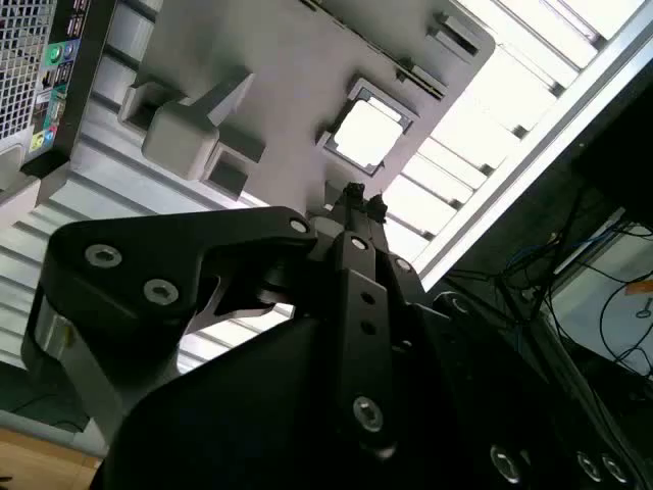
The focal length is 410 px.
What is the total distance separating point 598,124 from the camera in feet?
3.789

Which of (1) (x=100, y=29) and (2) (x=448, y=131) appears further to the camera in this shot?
(2) (x=448, y=131)

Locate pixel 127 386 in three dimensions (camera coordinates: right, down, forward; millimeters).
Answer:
(-33, 24, 66)

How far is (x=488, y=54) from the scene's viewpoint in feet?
0.968

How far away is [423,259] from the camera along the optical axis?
1.326ft

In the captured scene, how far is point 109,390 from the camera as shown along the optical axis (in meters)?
0.065

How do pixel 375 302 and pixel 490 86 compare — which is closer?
pixel 375 302

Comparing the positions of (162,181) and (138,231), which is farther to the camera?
(162,181)

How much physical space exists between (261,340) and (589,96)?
1.167 ft

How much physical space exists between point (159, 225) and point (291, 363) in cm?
4.3

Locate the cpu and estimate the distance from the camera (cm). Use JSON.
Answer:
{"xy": [366, 134], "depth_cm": 31.6}

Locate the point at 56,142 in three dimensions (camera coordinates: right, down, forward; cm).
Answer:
(-21.8, -8.2, 32.5)

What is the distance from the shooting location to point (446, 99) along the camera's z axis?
12.39 inches

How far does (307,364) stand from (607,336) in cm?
166.5

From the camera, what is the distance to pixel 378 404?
0.217ft

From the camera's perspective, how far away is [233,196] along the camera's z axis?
1.053ft

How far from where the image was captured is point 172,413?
56 millimetres

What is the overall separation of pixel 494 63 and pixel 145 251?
31.3 centimetres
